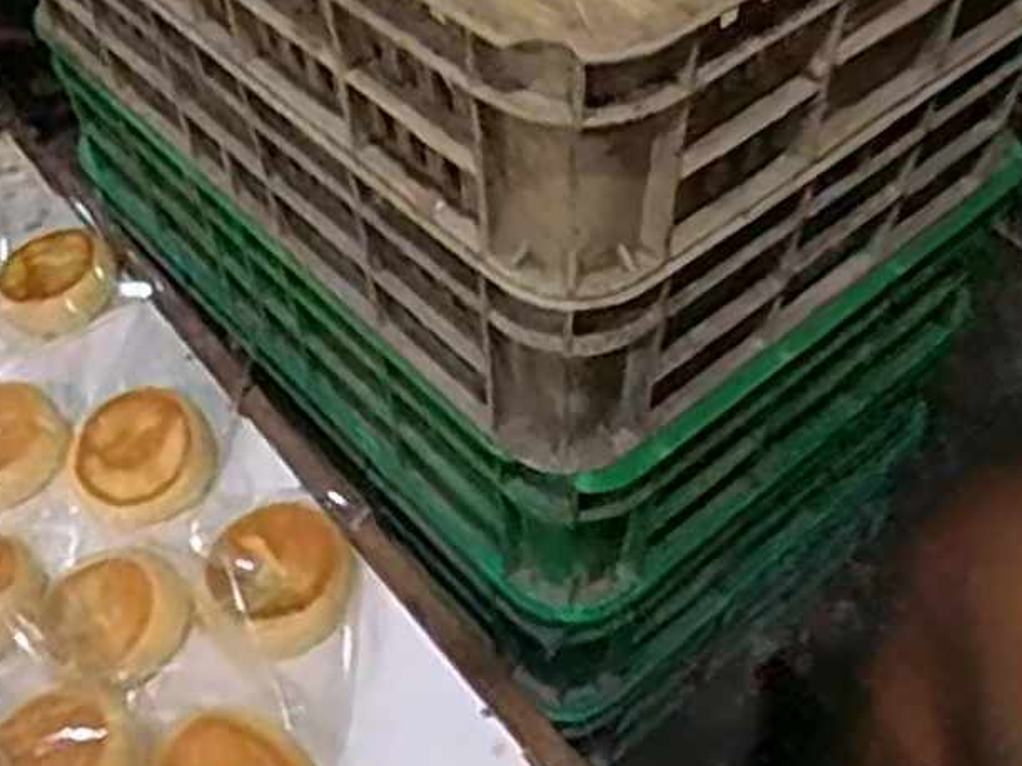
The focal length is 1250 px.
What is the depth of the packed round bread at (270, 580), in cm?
77.8
